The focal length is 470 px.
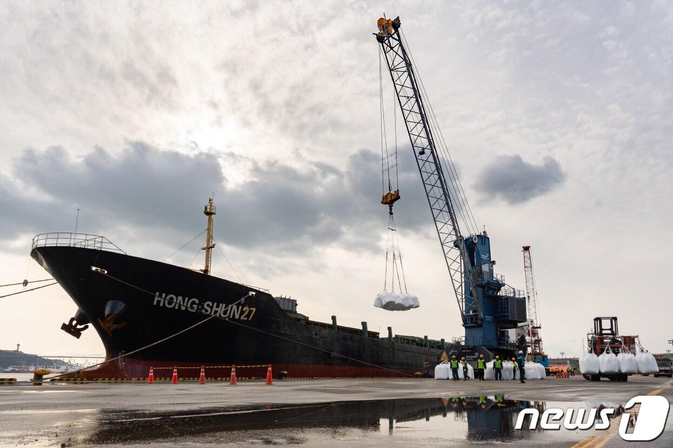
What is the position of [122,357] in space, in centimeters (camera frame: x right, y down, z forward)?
(-1126, 704, 2489)

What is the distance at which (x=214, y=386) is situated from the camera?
18422 millimetres

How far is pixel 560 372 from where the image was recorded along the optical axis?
55188 mm

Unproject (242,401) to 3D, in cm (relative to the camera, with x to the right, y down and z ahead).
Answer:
(-240, 451, 1205)

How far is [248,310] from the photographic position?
28.6m

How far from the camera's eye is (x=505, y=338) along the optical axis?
4772 centimetres

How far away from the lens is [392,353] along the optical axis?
134ft

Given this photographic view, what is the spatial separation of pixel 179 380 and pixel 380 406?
16474mm

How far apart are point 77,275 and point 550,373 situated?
60126 mm

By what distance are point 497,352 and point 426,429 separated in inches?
1548

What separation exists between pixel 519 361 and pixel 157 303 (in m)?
19.8

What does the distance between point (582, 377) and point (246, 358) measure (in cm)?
3503

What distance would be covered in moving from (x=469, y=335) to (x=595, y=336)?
43.4ft

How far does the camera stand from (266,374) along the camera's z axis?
29.0 m

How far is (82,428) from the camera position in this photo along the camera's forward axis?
7.11 metres

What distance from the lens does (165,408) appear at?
991cm

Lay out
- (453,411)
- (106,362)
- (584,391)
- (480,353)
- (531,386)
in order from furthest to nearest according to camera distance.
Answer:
(480,353) → (106,362) → (531,386) → (584,391) → (453,411)

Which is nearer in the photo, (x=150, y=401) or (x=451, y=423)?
(x=451, y=423)

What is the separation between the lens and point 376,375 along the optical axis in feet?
126

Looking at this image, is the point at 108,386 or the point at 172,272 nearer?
the point at 108,386

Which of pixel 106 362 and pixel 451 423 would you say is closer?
pixel 451 423

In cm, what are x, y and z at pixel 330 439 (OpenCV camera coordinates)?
(-8, 300, 659)

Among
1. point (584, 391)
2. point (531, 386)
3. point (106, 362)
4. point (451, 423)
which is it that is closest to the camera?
point (451, 423)
